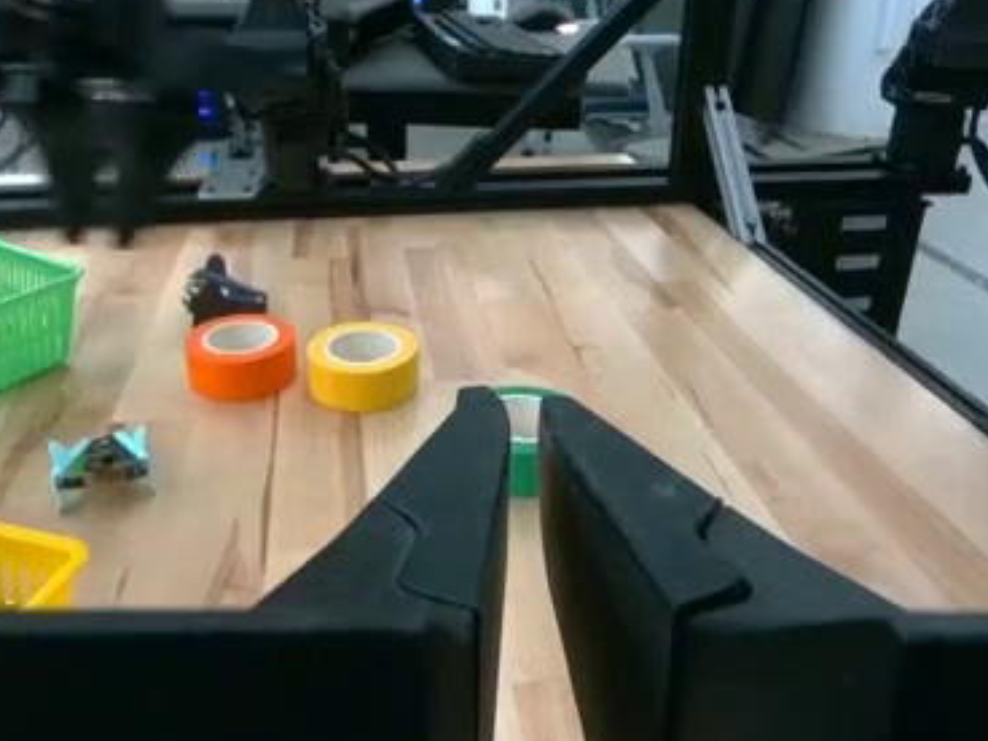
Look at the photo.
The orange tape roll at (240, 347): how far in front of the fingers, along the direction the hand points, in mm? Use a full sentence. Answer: In the gripper's forward direction, the gap from the tips to the orange tape roll at (240, 347) measures 361 millimetres.
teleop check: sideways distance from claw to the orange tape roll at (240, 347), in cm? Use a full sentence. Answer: The left/right displacement of the orange tape roll at (240, 347) relative to the tool tip is 13 centimetres to the left.
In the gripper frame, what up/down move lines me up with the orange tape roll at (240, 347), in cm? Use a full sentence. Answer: For the arm to point straight at the orange tape roll at (240, 347), its up/down shift in the end effector's frame is 15 centimetres down.
